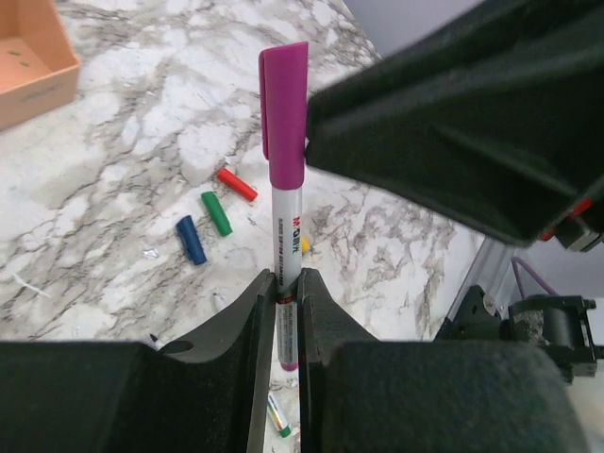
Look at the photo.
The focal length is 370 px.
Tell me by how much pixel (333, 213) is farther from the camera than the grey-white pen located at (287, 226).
29.9 centimeters
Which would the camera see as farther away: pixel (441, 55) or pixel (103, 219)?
Pixel (103, 219)
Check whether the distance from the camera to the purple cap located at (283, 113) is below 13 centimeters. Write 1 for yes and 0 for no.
1
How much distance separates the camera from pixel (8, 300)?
23.1 centimeters
